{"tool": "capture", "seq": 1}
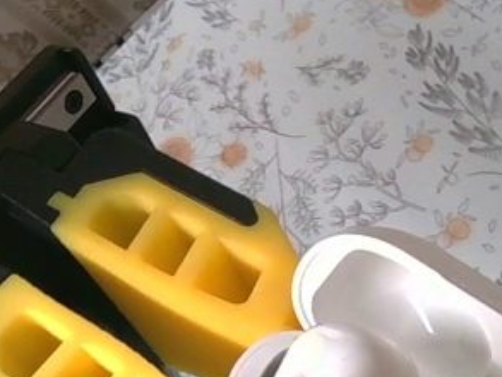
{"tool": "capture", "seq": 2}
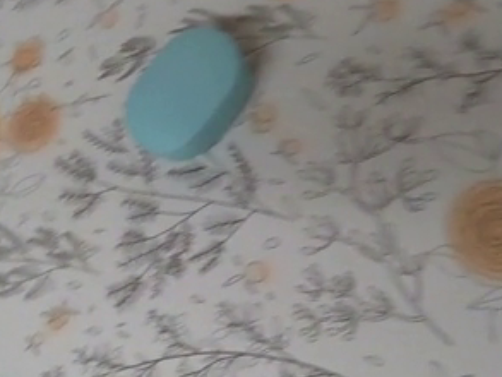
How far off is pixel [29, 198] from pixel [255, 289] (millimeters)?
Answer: 124
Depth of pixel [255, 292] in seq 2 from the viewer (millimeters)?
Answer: 278
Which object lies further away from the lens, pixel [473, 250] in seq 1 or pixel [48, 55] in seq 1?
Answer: pixel [473, 250] in seq 1
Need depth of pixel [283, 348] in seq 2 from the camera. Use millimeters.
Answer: 270
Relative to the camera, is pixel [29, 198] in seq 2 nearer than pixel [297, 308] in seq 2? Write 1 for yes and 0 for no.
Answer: 0
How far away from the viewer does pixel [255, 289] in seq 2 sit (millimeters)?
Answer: 278
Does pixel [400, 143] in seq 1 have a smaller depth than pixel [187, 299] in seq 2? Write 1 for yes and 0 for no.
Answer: 0
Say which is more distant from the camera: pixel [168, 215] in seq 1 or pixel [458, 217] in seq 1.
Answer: pixel [458, 217] in seq 1
